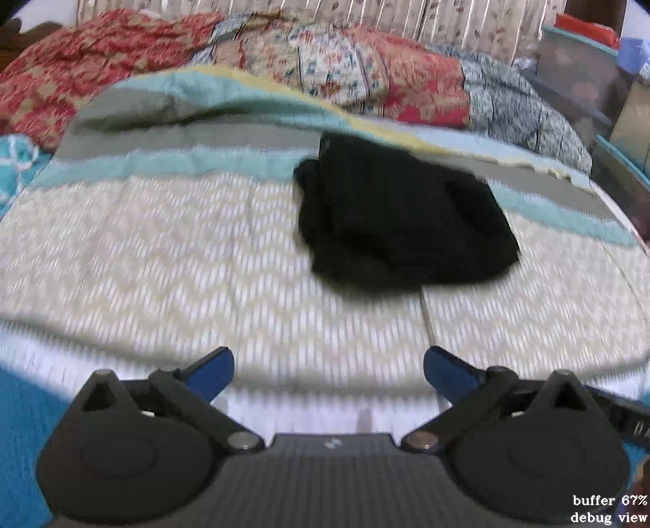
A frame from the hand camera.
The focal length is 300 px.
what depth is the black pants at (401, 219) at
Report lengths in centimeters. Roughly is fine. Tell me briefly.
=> About 27 cm.
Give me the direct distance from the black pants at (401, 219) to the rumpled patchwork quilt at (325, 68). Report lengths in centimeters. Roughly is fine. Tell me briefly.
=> 42 cm
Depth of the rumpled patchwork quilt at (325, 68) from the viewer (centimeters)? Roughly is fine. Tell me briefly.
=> Looks like 49 cm.
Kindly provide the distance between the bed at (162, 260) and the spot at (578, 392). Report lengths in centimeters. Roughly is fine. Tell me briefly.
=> Straight line: 31 cm.
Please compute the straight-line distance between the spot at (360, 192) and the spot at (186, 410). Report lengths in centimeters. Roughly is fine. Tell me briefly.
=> Best guess: 23 cm.
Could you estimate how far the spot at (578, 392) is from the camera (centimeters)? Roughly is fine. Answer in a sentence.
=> The spot at (578, 392) sits about 6 cm away.
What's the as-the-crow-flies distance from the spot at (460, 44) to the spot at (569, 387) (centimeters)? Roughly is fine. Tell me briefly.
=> Somewhere around 145 cm.
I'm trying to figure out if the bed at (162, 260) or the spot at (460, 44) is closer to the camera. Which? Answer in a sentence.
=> The closer one is the bed at (162, 260).
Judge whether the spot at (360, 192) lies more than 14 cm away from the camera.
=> yes
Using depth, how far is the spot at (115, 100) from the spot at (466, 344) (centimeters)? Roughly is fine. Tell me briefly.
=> Around 74 cm, point to point.
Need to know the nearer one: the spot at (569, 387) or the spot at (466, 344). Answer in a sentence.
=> The spot at (569, 387) is closer.
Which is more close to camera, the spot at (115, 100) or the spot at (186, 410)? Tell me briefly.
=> Closer: the spot at (186, 410)
